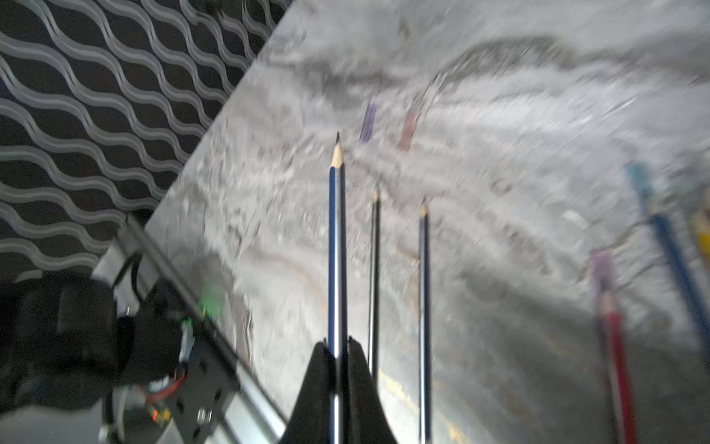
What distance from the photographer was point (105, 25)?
37.8cm

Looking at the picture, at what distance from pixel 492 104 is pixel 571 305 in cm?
17.5

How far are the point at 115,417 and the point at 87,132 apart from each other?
393 mm

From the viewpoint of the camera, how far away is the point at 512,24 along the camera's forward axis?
0.874 feet

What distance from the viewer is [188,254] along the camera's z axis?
0.361m

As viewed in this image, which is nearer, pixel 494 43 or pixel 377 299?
pixel 377 299

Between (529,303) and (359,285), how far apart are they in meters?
0.128

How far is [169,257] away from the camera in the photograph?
37.7cm

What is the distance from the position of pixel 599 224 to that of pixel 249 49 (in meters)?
0.615

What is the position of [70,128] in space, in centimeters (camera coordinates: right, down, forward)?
(-42.3, -12.8, 38.3)

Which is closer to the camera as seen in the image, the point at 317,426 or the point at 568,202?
the point at 317,426

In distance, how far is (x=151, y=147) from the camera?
18.17 inches

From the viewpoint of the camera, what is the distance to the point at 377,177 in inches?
10.51

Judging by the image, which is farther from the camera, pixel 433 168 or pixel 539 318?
pixel 433 168

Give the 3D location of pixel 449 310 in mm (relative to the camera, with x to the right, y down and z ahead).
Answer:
(82, 67, 192)

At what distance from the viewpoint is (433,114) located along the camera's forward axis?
26.6 cm

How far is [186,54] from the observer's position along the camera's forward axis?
0.457m
